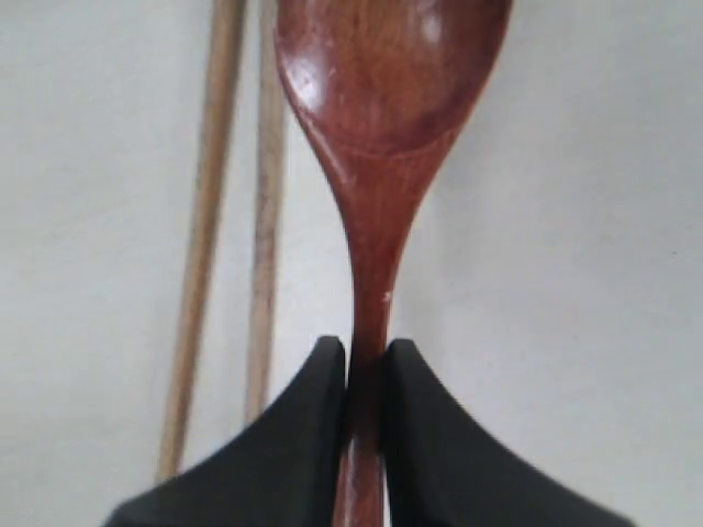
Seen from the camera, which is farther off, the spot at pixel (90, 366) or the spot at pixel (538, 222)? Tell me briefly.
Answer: It's the spot at pixel (90, 366).
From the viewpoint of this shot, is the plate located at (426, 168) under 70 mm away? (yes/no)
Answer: I can't find the plate in this picture.
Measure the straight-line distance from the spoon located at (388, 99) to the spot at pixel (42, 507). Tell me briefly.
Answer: My estimate is 199 mm.
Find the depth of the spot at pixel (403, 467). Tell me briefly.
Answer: About 70 mm.
